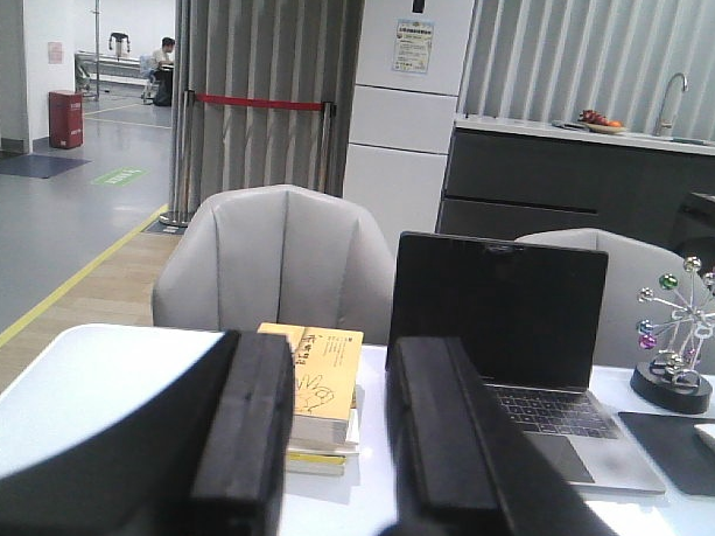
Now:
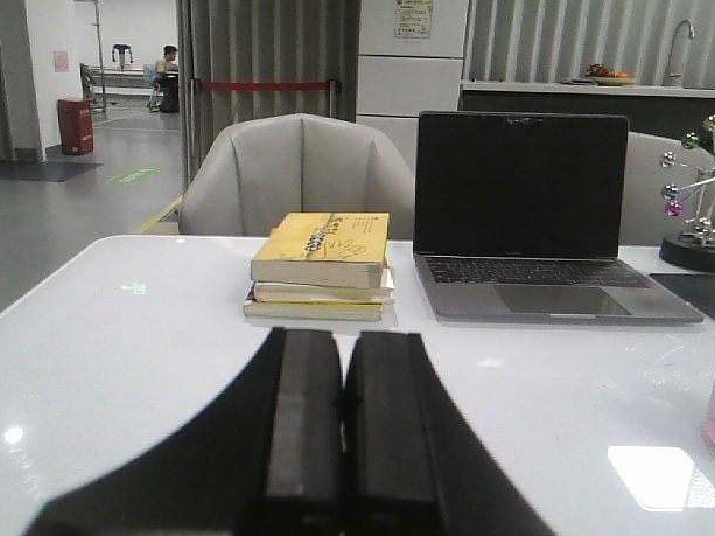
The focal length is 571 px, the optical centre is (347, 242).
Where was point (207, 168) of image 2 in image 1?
[186, 241]
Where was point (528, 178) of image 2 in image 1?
[506, 305]
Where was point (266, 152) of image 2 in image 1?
[248, 225]
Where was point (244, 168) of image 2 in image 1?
[224, 242]
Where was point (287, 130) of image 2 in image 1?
[271, 203]
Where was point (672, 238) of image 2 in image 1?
[644, 369]
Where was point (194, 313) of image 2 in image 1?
hidden
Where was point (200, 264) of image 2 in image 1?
[166, 374]
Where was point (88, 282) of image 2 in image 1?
[47, 398]
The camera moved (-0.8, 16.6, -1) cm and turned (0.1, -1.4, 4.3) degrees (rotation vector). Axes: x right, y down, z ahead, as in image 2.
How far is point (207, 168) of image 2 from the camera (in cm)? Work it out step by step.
Match in image 1: (186, 241)
Lens distortion: small
Without the rotation = (186, 241) rotated by (-0.1, 1.4, -4.3) degrees = (201, 253)
Disparity in y = 253 - 168 = 85 px
Pixels from centre = 253 - 242 = 11 px
Depth = (focal length · move down - pixels from centre · move ahead) / disparity = (571 · 16.6 - 11 · (-1)) / 85 = (9478.6 - (-11)) / 85 = 9489.6 / 85 = 111.6 cm
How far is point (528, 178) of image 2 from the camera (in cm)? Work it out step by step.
Match in image 1: (506, 305)
Lens distortion: small
Without the rotation = (506, 305) rotated by (-0.1, 1.4, -4.3) degrees = (526, 294)
Disparity in y = 294 - 178 = 116 px
Pixels from centre = 294 - 242 = 52 px
Depth = (focal length · move down - pixels from centre · move ahead) / disparity = (571 · 16.6 - 52 · (-1)) / 116 = (9478.6 - (-52)) / 116 = 9530.6 / 116 = 82.2 cm
